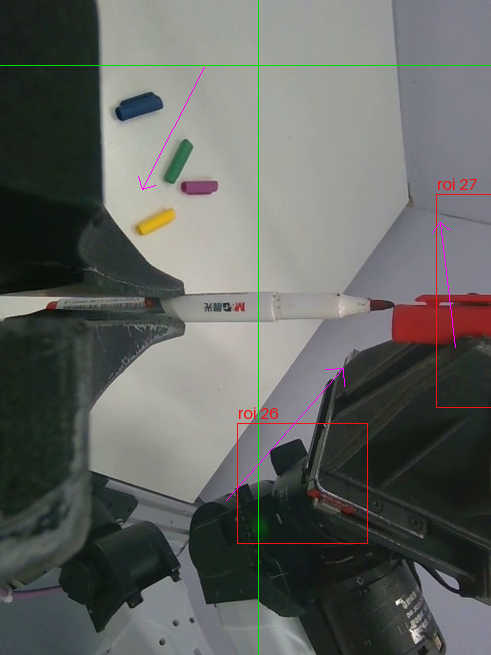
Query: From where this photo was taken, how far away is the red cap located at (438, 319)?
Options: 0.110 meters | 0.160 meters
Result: 0.110 meters
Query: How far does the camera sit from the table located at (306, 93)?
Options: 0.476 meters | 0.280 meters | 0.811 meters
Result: 0.476 meters
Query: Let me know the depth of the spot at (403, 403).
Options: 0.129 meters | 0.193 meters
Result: 0.129 meters
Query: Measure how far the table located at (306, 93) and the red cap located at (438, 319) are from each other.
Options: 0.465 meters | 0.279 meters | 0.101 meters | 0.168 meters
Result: 0.465 meters
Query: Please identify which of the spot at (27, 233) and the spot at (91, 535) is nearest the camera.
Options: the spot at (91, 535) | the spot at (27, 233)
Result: the spot at (27, 233)
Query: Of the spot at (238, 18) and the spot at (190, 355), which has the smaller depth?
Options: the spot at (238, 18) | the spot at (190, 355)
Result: the spot at (238, 18)
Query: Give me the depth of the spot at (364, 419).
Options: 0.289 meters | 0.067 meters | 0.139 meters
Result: 0.139 meters
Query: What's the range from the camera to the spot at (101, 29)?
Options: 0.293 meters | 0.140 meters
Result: 0.293 meters
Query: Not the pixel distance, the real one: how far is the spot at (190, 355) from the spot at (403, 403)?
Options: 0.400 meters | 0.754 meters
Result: 0.400 meters
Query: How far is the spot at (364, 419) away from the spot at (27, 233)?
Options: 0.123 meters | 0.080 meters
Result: 0.123 meters
